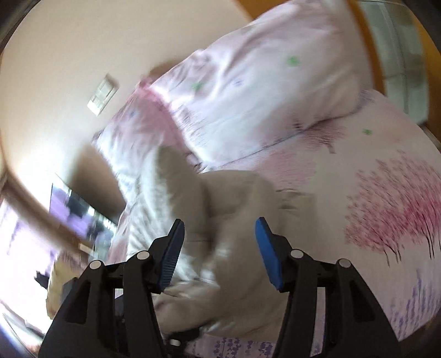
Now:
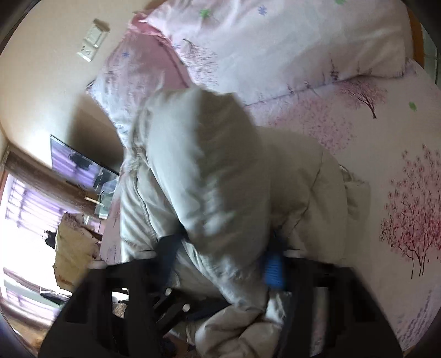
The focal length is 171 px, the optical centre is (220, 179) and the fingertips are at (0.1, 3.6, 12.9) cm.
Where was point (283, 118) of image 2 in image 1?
[258, 169]
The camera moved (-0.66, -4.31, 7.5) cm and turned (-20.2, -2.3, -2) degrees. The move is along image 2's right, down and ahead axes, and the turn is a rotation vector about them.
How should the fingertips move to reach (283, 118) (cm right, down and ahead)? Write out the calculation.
Same point in image 1: (258, 169)
Lens distortion: too large to triangulate
Depth ≈ 29.8 cm
Right of the camera ≈ 12.2 cm
Down from the camera ≈ -11.9 cm
Offset = (right, down, depth) - fingertips = (12.2, -11.9, 29.8) - (0.1, 3.6, 12.9) = (12.1, -15.5, 16.9) cm
Would closing now pinch that exact spot? no
